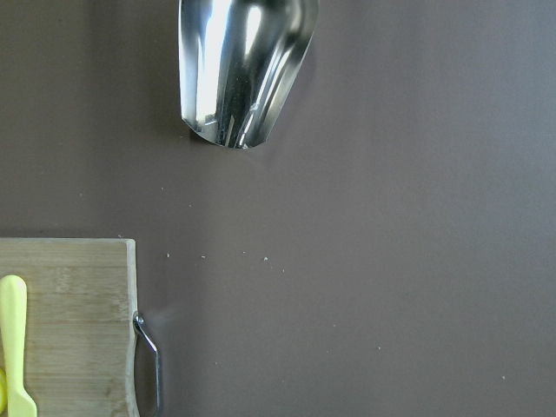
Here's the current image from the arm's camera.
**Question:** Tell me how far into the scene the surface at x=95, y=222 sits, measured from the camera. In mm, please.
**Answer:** ~331 mm

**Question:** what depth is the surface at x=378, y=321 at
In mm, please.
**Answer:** ~335 mm

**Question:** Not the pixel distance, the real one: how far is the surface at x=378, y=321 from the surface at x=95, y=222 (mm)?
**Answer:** ~248 mm

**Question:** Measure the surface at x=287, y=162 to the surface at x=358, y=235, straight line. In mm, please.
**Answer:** ~83 mm

